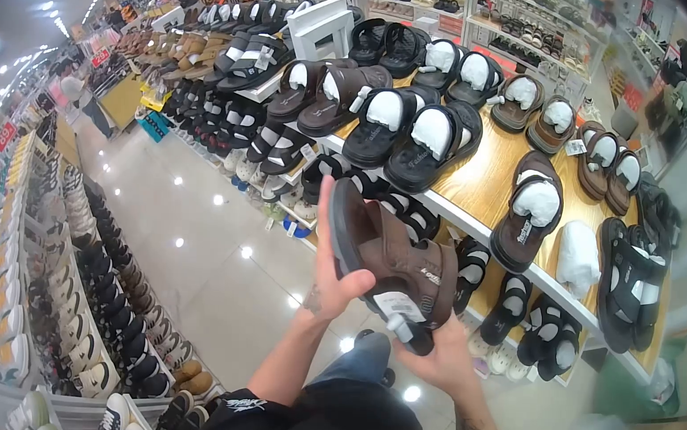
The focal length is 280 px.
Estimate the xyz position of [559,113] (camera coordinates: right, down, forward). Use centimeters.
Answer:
(48.9, -23.6, 44.3)

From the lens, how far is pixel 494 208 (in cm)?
43.7

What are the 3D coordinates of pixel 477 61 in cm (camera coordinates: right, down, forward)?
(31.0, -35.3, 50.3)

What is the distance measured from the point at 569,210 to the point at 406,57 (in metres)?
0.53

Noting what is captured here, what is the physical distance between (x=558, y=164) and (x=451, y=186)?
29.3 cm

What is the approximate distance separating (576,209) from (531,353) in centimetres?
43.3

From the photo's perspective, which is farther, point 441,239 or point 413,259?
point 441,239

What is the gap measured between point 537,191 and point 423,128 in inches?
8.54

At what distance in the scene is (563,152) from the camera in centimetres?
47.9

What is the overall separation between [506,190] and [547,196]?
124 millimetres

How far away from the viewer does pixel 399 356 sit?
1.010ft

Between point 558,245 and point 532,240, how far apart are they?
8.7 cm

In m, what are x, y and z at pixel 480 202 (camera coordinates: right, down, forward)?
(0.245, -0.026, 0.446)

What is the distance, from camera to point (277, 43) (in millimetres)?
594

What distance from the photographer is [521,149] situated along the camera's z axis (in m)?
0.50

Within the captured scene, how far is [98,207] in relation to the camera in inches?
69.33

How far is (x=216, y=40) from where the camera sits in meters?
0.67

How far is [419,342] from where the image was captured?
1.004ft

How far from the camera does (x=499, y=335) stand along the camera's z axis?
0.63 meters
